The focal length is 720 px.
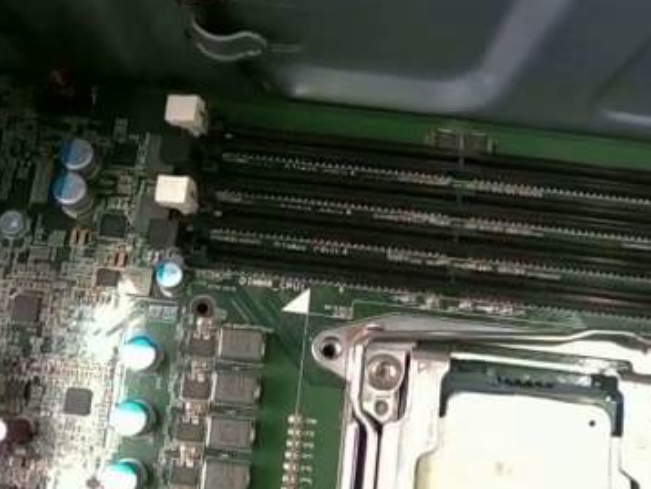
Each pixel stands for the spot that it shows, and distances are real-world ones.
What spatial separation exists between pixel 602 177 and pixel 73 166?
13.2 cm

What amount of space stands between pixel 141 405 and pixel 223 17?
9.0 centimetres

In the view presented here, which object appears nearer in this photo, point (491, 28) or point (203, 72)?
point (491, 28)

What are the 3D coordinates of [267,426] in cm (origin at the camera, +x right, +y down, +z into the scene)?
(-1.4, 4.3, 16.9)

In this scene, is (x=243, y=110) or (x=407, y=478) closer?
(x=407, y=478)

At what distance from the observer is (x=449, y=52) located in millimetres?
171

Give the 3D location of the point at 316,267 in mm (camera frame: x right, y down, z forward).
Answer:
(-2, 6, 178)

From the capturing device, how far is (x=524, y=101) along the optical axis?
18.3cm

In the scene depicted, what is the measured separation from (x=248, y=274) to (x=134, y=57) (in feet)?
0.197

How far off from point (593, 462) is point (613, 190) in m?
0.068

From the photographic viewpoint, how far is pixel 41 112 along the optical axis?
0.185 m

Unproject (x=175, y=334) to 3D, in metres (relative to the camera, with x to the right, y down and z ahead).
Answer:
(-0.036, 0.022, 0.173)

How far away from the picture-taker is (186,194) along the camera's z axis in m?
0.162

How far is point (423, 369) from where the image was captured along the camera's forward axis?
0.551ft

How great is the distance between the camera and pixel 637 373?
17.4 cm

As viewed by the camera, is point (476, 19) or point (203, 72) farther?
point (203, 72)

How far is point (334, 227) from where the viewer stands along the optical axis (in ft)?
0.593

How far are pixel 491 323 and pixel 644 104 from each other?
64 mm

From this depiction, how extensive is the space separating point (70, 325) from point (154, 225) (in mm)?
36

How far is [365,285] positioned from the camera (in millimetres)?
178

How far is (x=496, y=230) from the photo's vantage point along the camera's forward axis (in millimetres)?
183
